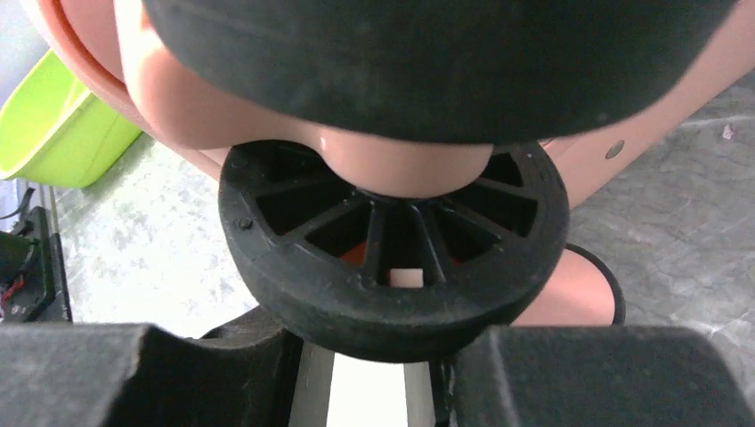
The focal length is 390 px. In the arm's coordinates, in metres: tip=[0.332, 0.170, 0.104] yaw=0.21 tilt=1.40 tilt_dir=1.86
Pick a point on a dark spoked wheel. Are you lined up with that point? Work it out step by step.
Dark spoked wheel: pixel (392, 294)
Going straight down, the gripper lands at: (448, 316)
Error right in the picture ≈ 0.043 m (measured parallel to the ground, though from here the point appears left of the landing spot)
Error up in the picture ≈ -0.039 m (measured parallel to the ground, though from here the point appears above the landing spot)
Picture right, in the arm's axes = (cos(yaw), sin(yaw)) = (cos(0.21), sin(0.21)) = (0.978, 0.208)
Picture up, in the arm's axes = (-sin(yaw), cos(yaw)) = (-0.208, 0.978)
Move = error right × picture right + error up × picture up = 0.043 × (0.978, 0.208) + (-0.039) × (-0.208, 0.978) = (0.050, -0.029) m
Goal = tip + move = (0.332, 0.170) + (0.050, -0.029) = (0.382, 0.141) m
Length of the move = √(0.050² + (-0.029)²) = 0.058 m
Lined up (within 0.02 m)? 0.058 ≥ 0.02, so no
